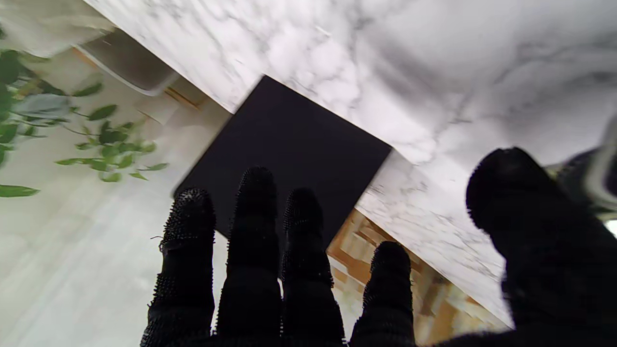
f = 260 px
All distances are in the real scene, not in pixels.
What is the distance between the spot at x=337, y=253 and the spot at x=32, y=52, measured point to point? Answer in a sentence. A straight line from the spot at x=337, y=253 to the spot at x=32, y=52 would be 0.780 m long.
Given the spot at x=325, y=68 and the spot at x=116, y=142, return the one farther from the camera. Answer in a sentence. Of the spot at x=325, y=68 and the spot at x=116, y=142, the one with the larger depth is the spot at x=116, y=142.
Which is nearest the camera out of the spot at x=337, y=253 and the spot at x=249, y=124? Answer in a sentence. Checking the spot at x=337, y=253 against the spot at x=249, y=124, the one with less depth is the spot at x=249, y=124.
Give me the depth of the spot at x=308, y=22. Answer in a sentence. The depth at the spot at x=308, y=22 is 0.157 m.
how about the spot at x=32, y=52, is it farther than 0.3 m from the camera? yes
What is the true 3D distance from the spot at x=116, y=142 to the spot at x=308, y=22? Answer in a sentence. The distance of the spot at x=116, y=142 from the spot at x=308, y=22 is about 0.523 m.
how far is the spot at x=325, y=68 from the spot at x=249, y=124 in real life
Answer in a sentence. A straight line from the spot at x=249, y=124 to the spot at x=325, y=68 would be 0.091 m long.
